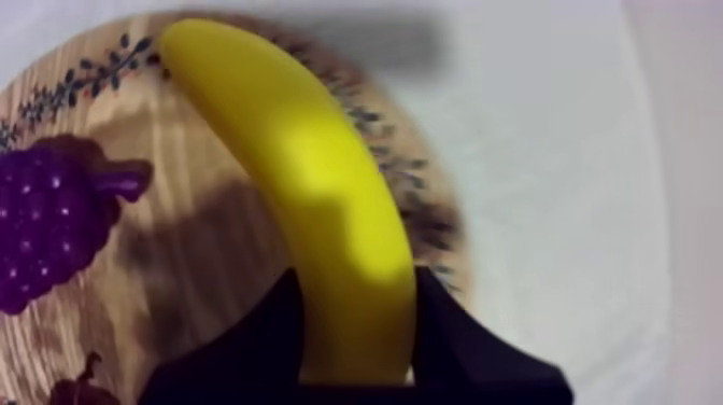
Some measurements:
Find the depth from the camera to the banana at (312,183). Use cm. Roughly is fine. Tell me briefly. Depth: 11 cm.
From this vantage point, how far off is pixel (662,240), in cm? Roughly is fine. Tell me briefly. 30 cm from the camera.
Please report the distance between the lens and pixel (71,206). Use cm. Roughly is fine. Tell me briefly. 13 cm.
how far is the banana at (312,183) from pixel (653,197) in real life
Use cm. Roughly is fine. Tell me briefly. Best guess: 30 cm.
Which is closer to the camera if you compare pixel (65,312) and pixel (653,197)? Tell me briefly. Closer: pixel (65,312)
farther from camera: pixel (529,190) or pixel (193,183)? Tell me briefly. It's pixel (529,190).
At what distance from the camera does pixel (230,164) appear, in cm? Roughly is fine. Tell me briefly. Approximately 19 cm.
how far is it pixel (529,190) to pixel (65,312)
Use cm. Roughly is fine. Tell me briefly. I get 27 cm.
